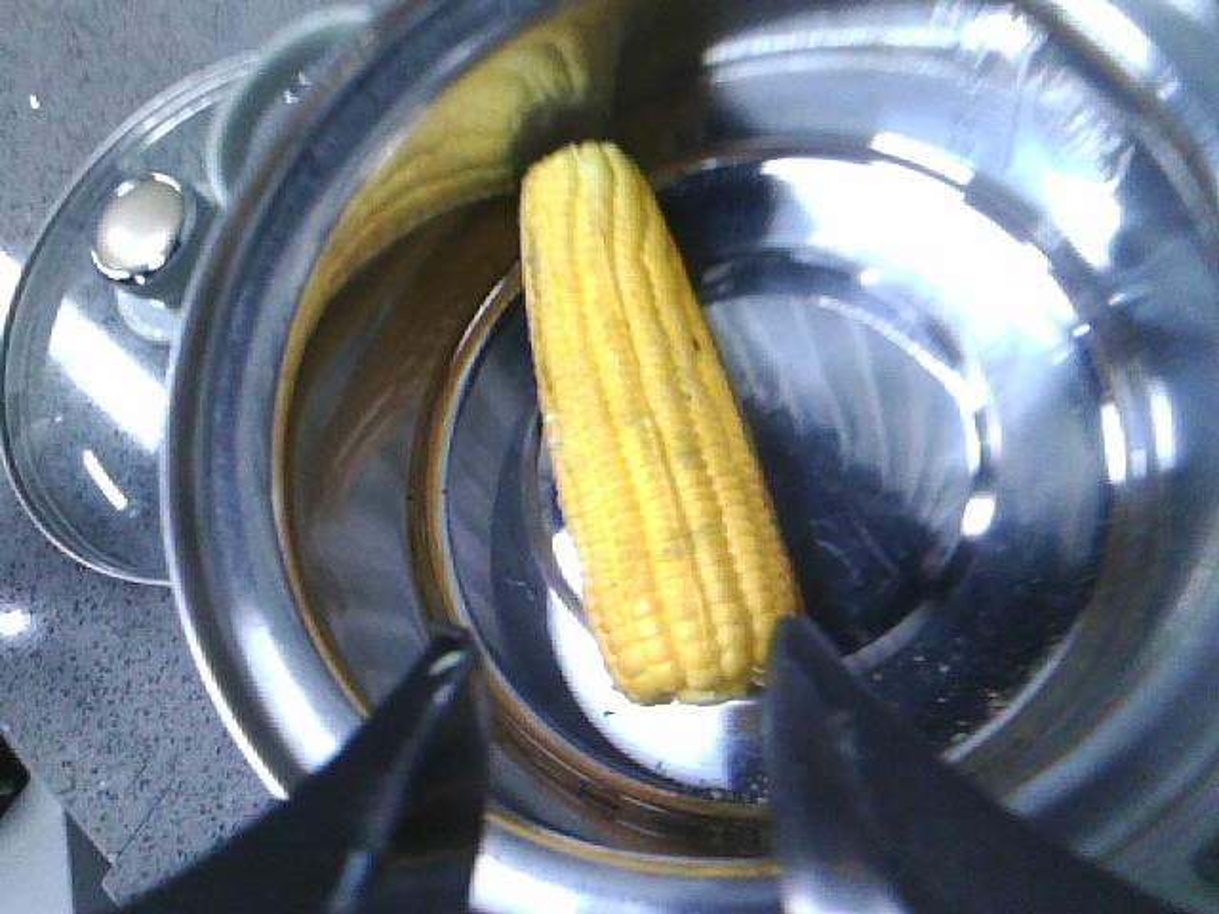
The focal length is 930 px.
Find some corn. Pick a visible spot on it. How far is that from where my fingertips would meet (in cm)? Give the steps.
Where the fingertips would meet: at (622, 690), depth ≈ 11.7 cm
Corn: at (667, 505), depth ≈ 20.8 cm
Ahead = object depth - fingertip depth = 20.8 - 11.7 = 9.1 cm
Right of the fingertips ≈ 1.1 cm
Down from the fingertips ≈ -1.7 cm
Total distance = √(ahead² + right² + down²) = √(9.1² + 1.1² + (-1.7)²) = 9.3 cm
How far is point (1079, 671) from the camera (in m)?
0.204
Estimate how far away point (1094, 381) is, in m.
0.231
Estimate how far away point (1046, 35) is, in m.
0.197
